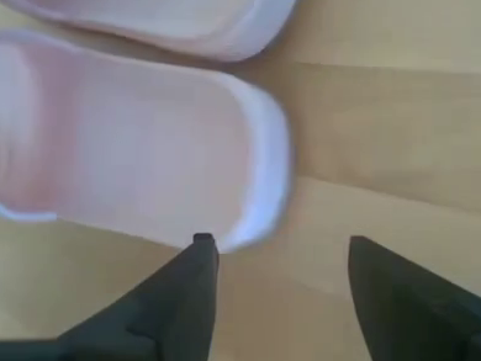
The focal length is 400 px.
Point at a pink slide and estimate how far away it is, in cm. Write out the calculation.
Position in the image: (126, 146)
Opposite edges: (101, 226), (138, 60)
Size in the image = √((138 - 101)² + (226 - 60)²) = 170 px
Actual size ≈ 9.0 cm
Distance = focal length · actual size / size in the image = 400 · 9.0 / 170 = 21.2 cm
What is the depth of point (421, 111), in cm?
14.9
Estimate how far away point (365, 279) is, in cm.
9.3
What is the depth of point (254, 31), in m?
0.154
